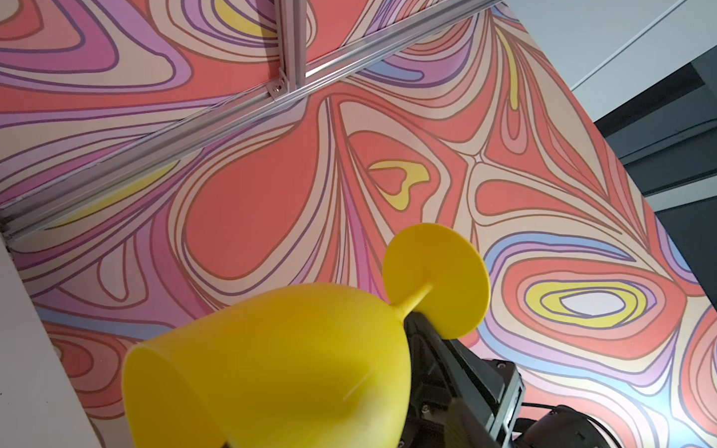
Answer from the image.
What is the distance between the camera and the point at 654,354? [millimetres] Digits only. 598
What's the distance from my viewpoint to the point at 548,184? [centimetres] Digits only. 62.9
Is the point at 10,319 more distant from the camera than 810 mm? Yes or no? No.
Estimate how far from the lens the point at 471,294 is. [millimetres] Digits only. 204
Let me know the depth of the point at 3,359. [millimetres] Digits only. 331
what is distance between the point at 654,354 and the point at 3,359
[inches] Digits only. 36.8
